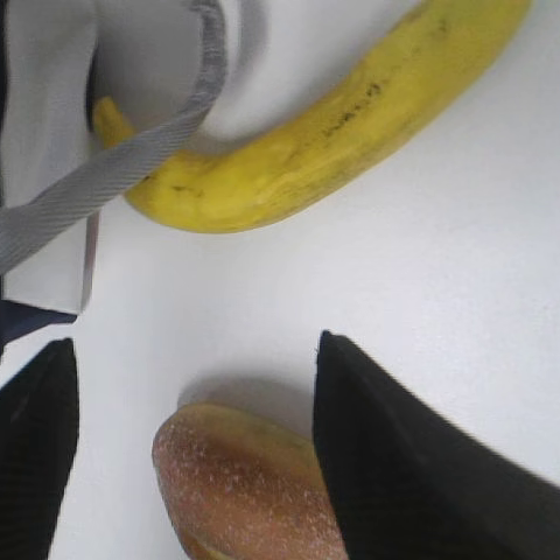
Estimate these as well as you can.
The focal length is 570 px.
To be in line with the bread seen at column 242, row 487, the fingertips should slide 24 mm to the right.
The camera depth at the banana seen at column 235, row 198 is 280 mm.
Compared with the fingertips, the banana seen at column 235, row 198 sits off to the side by 23 mm to the right.
In the gripper's forward direction, the gap from the tips to the bread seen at column 242, row 487 measures 102 mm.
